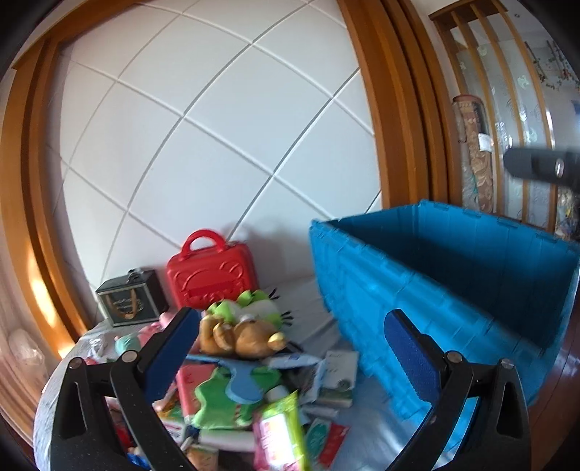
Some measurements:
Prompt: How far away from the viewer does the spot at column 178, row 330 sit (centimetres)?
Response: 8.7

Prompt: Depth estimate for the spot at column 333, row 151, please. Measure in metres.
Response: 0.808

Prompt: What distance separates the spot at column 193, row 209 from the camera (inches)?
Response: 29.6

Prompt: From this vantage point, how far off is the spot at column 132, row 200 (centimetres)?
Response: 67.9

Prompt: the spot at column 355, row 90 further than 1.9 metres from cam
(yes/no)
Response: no

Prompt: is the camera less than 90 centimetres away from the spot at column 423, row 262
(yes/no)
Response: yes

